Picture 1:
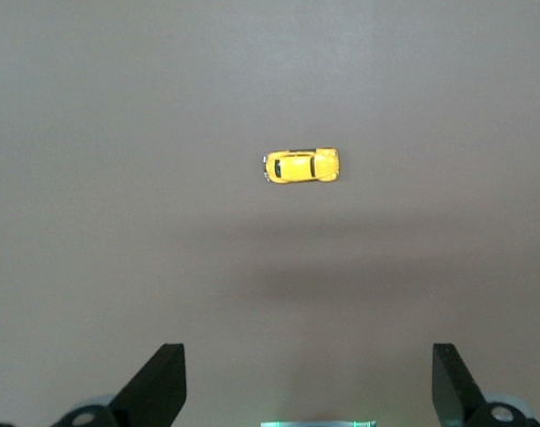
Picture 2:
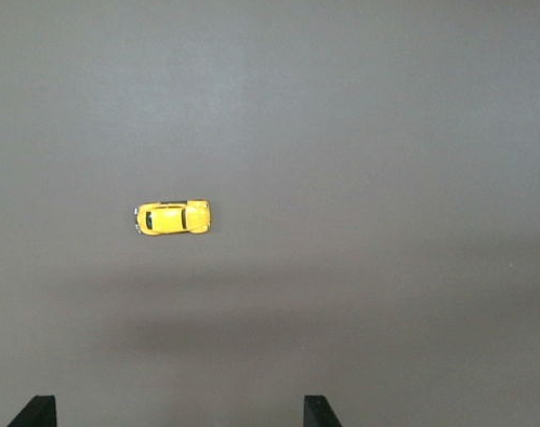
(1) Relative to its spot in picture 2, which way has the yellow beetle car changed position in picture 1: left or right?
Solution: Right
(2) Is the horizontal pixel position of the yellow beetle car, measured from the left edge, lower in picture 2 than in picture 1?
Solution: Yes
